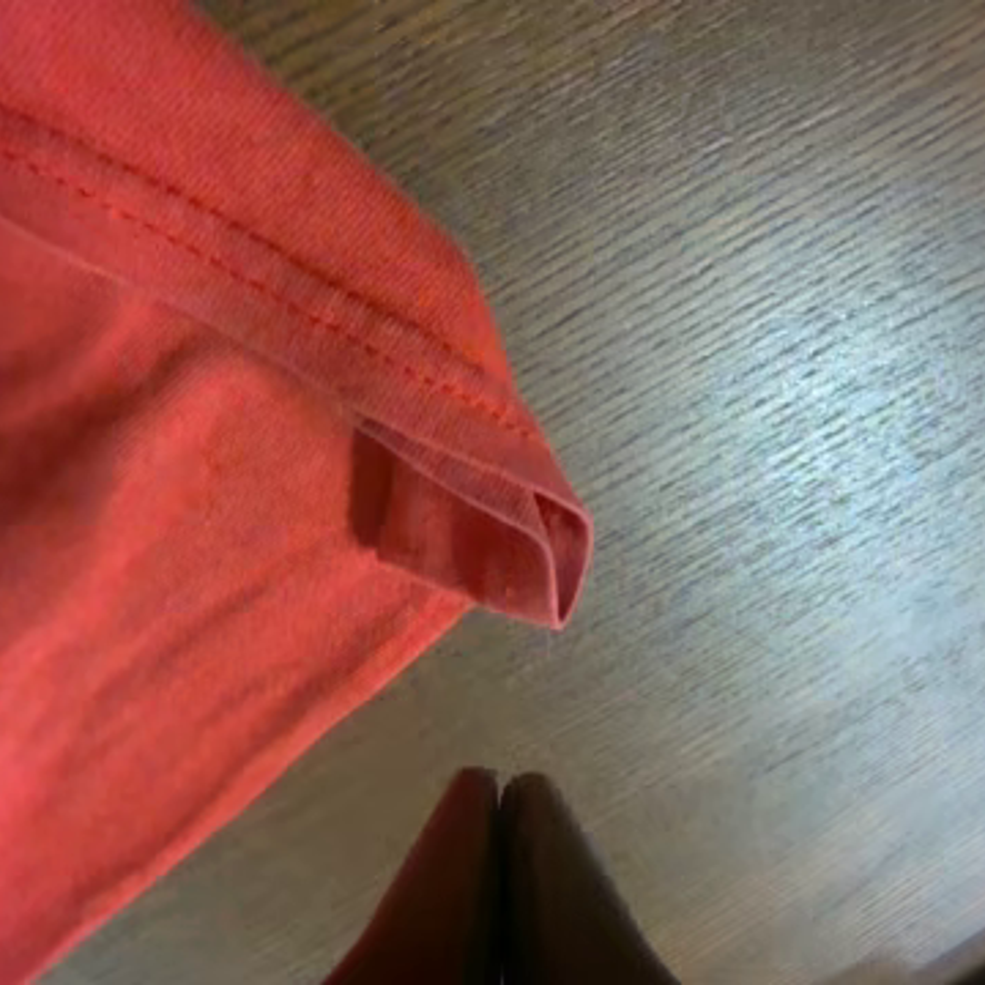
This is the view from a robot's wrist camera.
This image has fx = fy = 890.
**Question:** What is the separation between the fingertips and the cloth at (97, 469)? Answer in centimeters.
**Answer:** 8.4

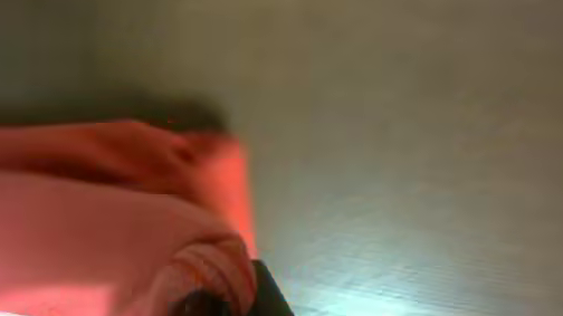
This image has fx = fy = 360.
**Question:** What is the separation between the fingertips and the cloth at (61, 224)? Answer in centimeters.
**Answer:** 10.6

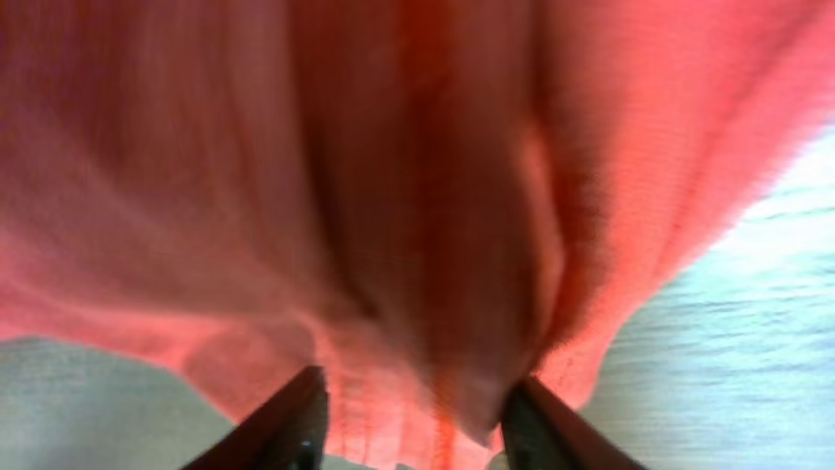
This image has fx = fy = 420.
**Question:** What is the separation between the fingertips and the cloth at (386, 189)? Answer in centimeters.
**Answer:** 4.5

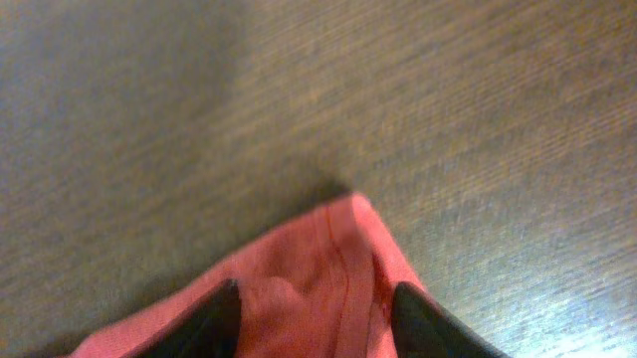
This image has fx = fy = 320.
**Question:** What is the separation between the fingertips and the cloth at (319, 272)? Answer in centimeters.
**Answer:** 1.6

